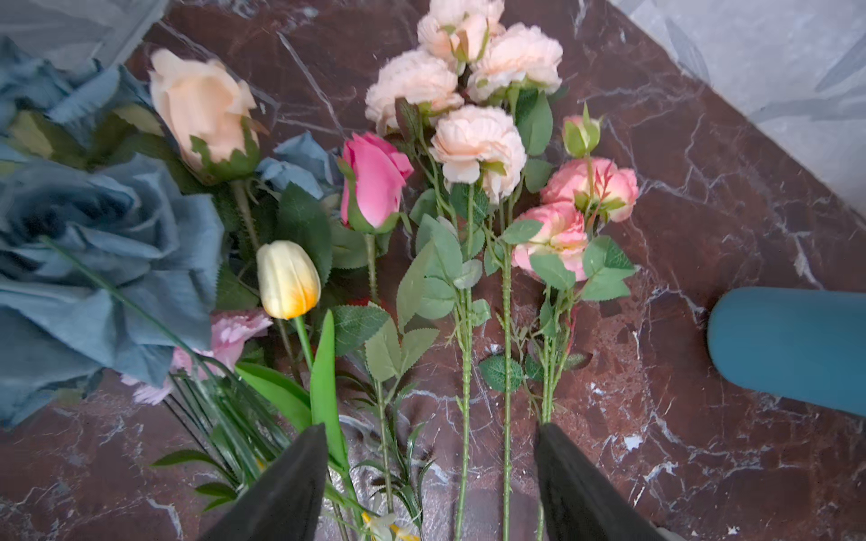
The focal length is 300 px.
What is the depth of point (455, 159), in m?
0.230
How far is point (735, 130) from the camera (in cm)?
34.9
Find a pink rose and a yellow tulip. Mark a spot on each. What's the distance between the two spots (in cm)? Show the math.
Pink rose: at (380, 166), depth ≈ 18.4 cm
Yellow tulip: at (290, 286), depth ≈ 17.5 cm
Gap across the image ≈ 8.5 cm
Depth gap = 18.4 − 17.5 = 0.9 cm
Total distance = √(gap across the image² + depth gap²) = √(8.5² + 0.9²) = 8.5 cm
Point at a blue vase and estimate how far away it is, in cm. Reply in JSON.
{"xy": [786, 339], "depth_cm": 26.1}
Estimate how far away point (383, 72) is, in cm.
22.5
